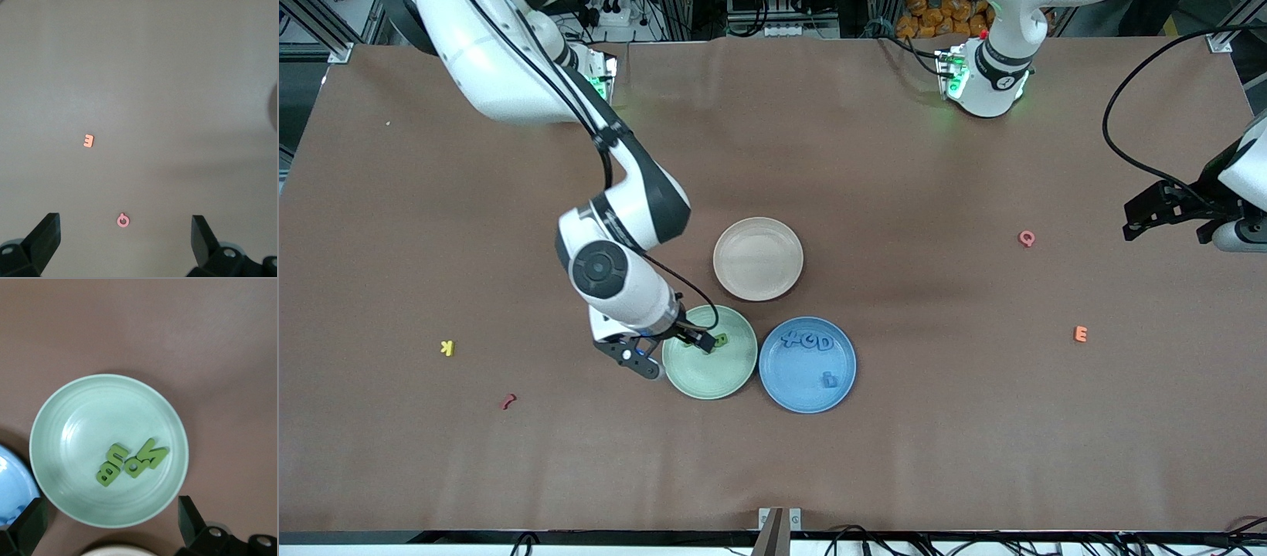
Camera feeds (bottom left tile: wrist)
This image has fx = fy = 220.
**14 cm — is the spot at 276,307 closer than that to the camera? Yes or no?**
No

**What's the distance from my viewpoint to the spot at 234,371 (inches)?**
11.0 in

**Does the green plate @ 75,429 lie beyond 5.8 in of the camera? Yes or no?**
Yes

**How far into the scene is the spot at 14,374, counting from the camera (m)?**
0.289 m

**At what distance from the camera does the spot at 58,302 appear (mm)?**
272 mm

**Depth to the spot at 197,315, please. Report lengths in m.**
0.270 m

